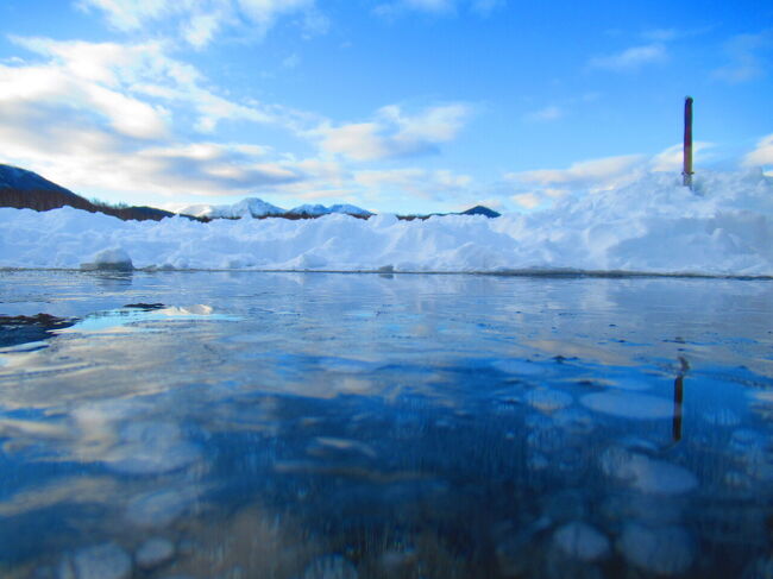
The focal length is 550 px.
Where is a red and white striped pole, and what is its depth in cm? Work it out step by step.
Pixel: (687, 144)
Edge pixels: (687, 186), (689, 96)
Size in the image = sqrt((689 - 687)^2 + (186 - 96)^2) = 90 px
True size: about 77.3 cm
Distance = focal length * true size / size in the image = 550 * 77.3 / 90 = 472.4 cm
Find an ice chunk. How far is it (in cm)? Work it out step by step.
Pixel: (110, 260)
Edge pixels: (81, 264), (131, 259)
Size in the image = sqrt((131 - 81)^2 + (264 - 259)^2) = 50 px
True size: about 41.4 cm
Distance = focal length * true size / size in the image = 550 * 41.4 / 50 = 455.4 cm
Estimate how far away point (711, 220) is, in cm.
398.1
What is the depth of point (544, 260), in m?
3.883
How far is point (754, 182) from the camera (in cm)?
442.9
